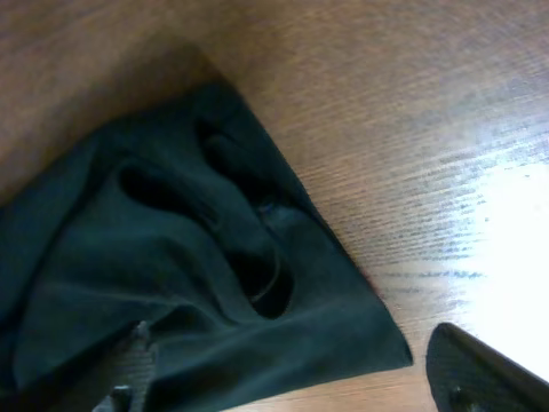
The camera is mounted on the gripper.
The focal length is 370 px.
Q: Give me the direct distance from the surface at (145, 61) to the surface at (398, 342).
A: 19.1 centimeters
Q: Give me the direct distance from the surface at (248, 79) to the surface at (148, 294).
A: 10.5 centimeters
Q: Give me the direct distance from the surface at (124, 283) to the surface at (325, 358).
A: 12.5 centimeters
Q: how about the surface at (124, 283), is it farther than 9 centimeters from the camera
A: Yes
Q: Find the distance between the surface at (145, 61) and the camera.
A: 14.7 centimeters
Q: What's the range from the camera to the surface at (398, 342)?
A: 20.8 centimeters
